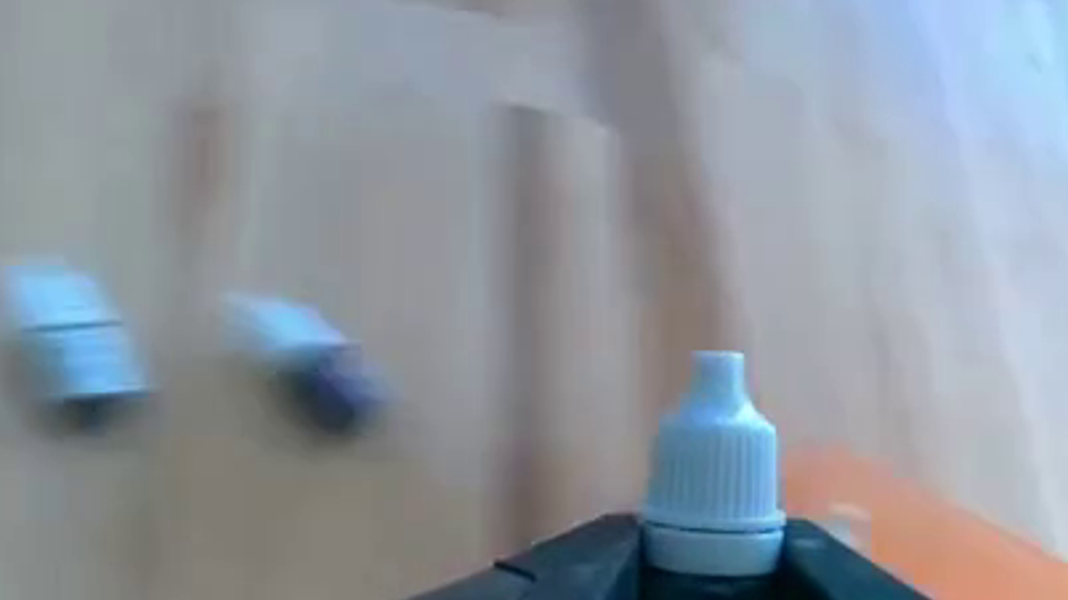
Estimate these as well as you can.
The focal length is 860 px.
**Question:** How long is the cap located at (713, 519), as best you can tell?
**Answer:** 2.5 centimetres

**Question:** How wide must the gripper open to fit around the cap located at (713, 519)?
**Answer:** 1.4 centimetres

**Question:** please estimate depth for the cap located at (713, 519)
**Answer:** 9.5 centimetres

